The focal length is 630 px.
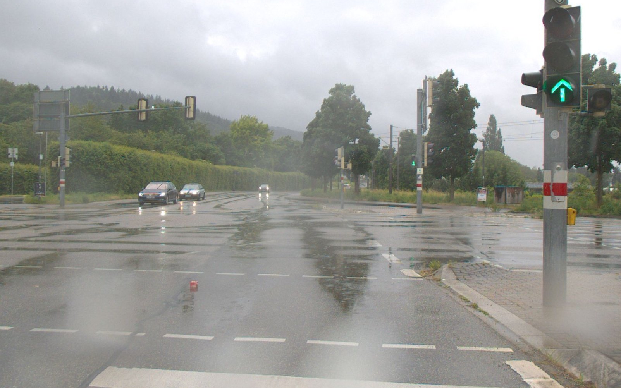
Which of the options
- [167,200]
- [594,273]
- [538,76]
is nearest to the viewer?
[538,76]

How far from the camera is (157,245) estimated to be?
14302mm

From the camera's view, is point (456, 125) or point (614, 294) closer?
point (614, 294)

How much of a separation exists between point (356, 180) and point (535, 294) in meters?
47.1

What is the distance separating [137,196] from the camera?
1936 inches

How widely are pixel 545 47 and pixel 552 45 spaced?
8.5 inches

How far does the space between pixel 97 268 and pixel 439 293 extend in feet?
18.3

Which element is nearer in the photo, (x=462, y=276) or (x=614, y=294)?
(x=614, y=294)

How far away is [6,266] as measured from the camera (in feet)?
35.0

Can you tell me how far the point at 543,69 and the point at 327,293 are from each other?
12.8ft

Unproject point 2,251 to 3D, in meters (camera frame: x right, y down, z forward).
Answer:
(-6.38, 1.13, 12.91)

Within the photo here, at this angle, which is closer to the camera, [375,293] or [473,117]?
[375,293]

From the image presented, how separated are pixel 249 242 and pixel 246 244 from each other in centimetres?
66

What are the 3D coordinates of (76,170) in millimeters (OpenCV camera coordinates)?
(-17851, -1686, 47579)

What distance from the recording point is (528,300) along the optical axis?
7971 mm

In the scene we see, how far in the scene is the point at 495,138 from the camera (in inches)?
306

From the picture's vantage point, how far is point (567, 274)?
10503 mm

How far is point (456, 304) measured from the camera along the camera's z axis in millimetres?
7791

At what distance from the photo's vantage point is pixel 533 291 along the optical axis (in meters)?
8.56

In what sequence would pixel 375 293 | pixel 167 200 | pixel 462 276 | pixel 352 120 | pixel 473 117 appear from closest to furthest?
pixel 375 293 < pixel 462 276 < pixel 167 200 < pixel 473 117 < pixel 352 120

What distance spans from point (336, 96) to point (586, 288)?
4477 cm

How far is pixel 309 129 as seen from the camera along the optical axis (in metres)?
64.2

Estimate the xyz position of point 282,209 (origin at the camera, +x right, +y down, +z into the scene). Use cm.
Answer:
(-151, 77, 3323)
